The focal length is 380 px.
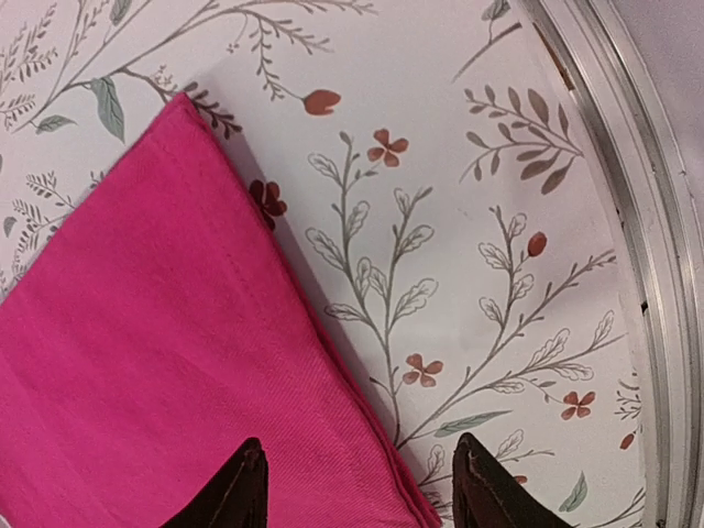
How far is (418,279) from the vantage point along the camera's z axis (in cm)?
11.9

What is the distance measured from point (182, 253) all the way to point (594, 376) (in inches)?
6.29

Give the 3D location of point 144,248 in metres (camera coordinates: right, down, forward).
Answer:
(-0.085, -0.006, 0.137)

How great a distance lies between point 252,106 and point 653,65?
0.142 metres

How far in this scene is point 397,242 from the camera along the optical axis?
4.63 inches

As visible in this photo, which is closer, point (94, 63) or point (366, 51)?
point (366, 51)

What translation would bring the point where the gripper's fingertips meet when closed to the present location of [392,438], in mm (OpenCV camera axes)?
(13, 16, 41)

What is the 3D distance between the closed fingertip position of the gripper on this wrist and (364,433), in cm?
4.0

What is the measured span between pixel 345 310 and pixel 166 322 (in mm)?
76

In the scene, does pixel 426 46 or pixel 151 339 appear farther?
pixel 151 339

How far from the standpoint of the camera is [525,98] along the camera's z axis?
3.89 inches

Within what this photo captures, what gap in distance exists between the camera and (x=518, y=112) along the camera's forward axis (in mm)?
100

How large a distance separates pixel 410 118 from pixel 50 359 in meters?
0.234

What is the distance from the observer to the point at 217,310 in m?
0.134

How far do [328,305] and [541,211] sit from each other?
0.076 m

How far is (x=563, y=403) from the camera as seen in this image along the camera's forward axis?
11.7 cm

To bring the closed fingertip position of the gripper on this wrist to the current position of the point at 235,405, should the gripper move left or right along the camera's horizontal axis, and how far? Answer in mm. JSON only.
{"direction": "left", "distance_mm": 50}

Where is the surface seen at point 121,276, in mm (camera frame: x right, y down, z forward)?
(-101, 6, 142)

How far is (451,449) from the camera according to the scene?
0.130m

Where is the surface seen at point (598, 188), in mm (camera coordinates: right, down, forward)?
(78, -23, 101)

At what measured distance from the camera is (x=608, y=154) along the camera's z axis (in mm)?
102

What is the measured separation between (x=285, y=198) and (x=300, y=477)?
11.7 centimetres

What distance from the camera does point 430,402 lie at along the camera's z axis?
0.419 ft

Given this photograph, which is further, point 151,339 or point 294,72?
point 151,339

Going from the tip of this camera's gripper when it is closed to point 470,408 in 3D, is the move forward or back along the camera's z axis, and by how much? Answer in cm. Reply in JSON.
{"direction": "forward", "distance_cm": 3.2}
